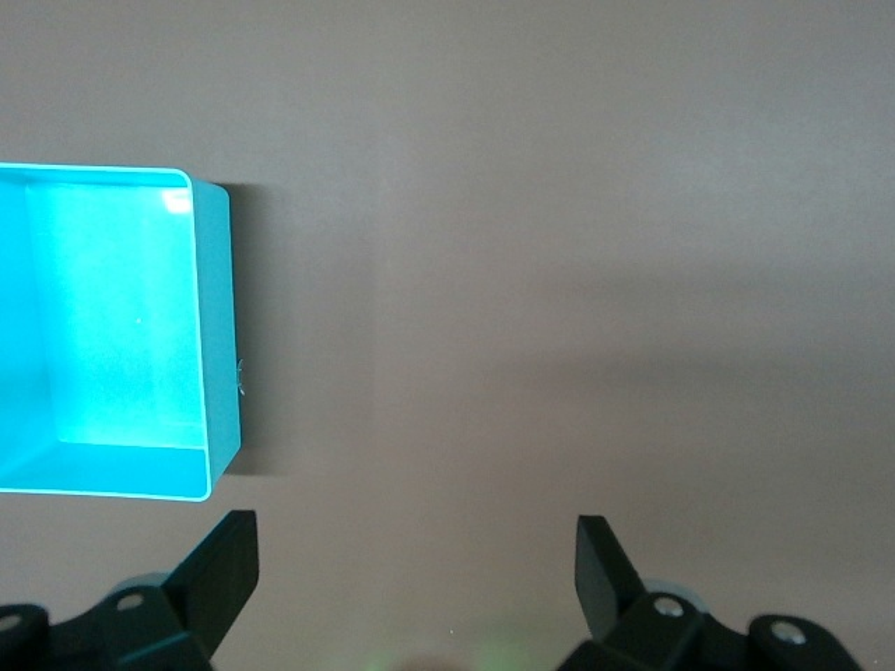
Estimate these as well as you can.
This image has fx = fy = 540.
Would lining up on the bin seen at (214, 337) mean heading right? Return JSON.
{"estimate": false}
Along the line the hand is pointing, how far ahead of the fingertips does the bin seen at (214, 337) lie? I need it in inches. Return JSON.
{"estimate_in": 15.1}
